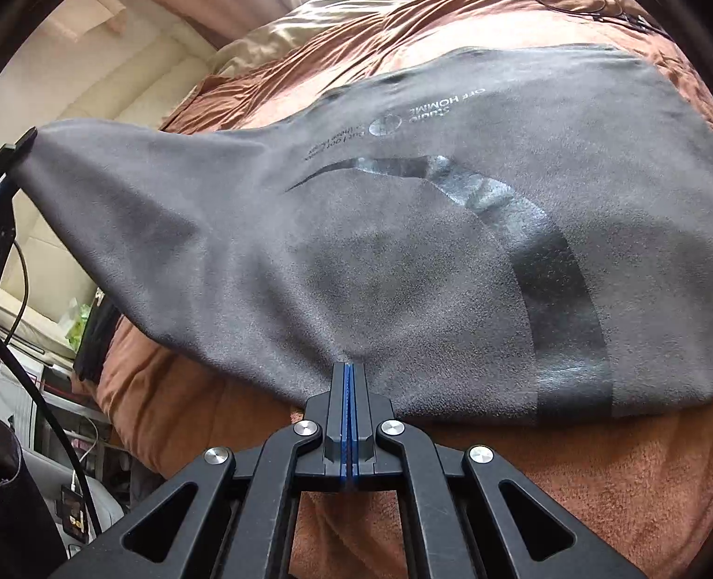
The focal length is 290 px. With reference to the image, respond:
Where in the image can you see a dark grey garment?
(397, 245)

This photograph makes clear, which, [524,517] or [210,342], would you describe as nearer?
[524,517]

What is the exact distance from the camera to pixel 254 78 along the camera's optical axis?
723 mm

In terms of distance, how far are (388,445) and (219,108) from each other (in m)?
0.955

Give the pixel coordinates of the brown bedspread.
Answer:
(561, 488)

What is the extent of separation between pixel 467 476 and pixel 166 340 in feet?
0.520

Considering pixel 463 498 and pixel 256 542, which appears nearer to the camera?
pixel 256 542

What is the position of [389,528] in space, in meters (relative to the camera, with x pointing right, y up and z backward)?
(0.015, -0.103, -0.095)

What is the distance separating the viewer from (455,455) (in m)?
0.071

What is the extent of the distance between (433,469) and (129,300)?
0.175m

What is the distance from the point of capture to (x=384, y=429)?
0.252 ft

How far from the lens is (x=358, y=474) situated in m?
0.066

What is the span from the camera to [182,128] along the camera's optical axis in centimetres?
68.6

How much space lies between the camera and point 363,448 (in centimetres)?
7.3

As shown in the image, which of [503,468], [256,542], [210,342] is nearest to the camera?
[256,542]

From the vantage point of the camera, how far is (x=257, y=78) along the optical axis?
2.349 ft

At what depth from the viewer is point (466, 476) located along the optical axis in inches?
2.45

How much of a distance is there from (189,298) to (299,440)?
0.119 metres

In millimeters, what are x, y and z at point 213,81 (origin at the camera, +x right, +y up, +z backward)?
(-524, 781, -792)
